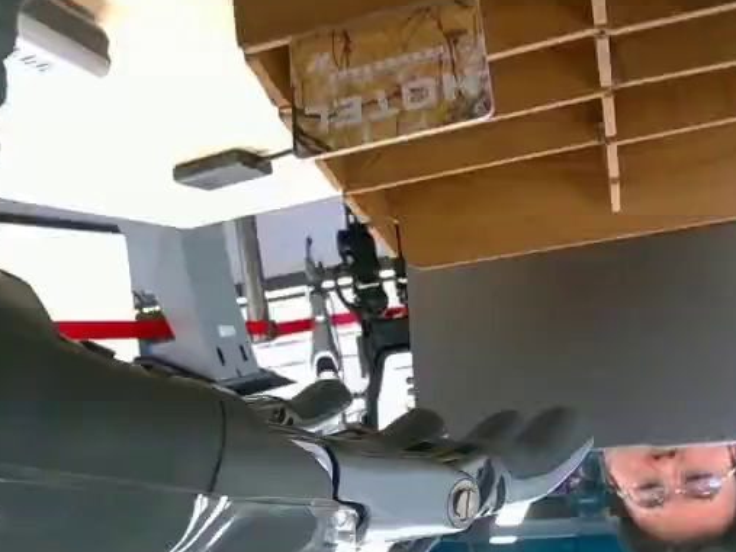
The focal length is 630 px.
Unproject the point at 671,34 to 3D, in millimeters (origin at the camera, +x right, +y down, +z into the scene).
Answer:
(94, -75, 186)

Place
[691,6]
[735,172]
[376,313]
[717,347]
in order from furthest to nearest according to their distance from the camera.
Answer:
1. [376,313]
2. [717,347]
3. [735,172]
4. [691,6]

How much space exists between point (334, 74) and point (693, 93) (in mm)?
127

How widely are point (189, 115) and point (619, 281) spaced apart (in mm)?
308

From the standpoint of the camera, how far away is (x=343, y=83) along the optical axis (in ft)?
0.55

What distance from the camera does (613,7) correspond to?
171 millimetres

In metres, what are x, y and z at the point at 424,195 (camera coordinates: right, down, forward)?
(0.027, -0.038, 0.292)

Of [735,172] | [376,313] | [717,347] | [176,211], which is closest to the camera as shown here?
[735,172]

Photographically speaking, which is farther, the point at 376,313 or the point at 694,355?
the point at 376,313

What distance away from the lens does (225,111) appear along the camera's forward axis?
449mm

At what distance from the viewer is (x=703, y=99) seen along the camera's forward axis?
0.21 meters

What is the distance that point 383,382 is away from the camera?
236.4 cm

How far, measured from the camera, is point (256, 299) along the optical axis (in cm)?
217.4

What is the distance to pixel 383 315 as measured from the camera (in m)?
2.43

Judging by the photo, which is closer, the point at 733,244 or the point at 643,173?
the point at 643,173

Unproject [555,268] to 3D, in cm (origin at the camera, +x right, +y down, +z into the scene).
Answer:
(11.2, -0.5, 36.8)

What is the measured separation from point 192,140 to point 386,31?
36.2 centimetres

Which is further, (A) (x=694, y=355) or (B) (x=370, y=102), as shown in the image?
(A) (x=694, y=355)

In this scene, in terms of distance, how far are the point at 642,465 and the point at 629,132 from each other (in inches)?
26.09

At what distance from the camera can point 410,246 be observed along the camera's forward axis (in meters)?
0.29

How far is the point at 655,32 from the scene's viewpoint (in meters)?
0.19

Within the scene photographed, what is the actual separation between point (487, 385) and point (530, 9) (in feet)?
0.78

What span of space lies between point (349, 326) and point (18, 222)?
204.6 centimetres
